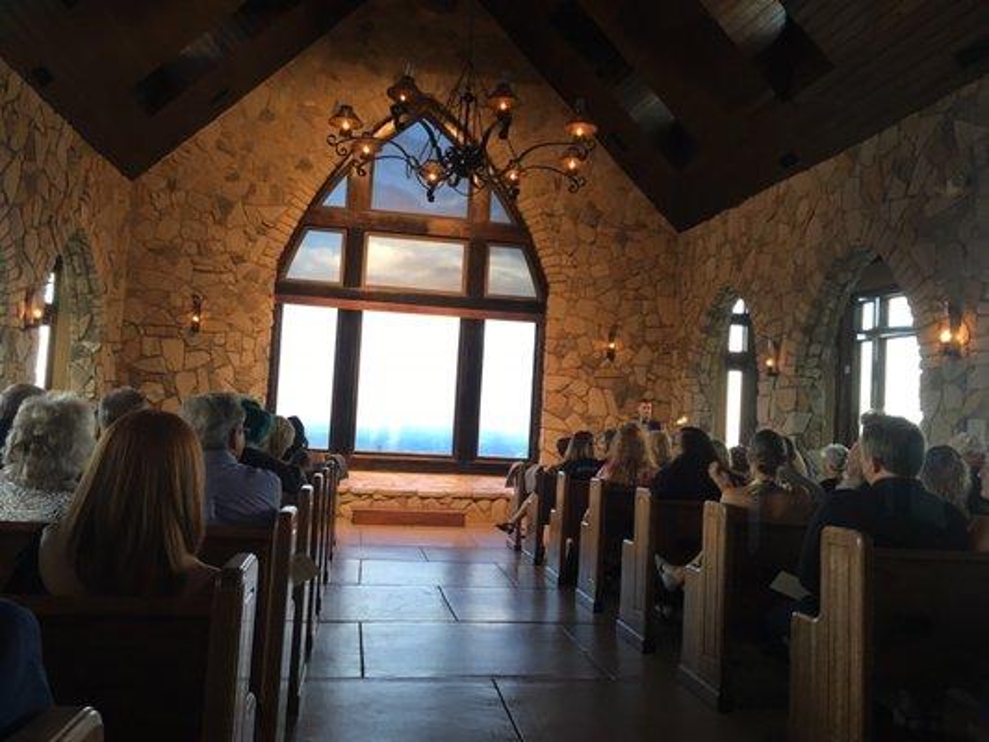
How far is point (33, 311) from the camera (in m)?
6.535
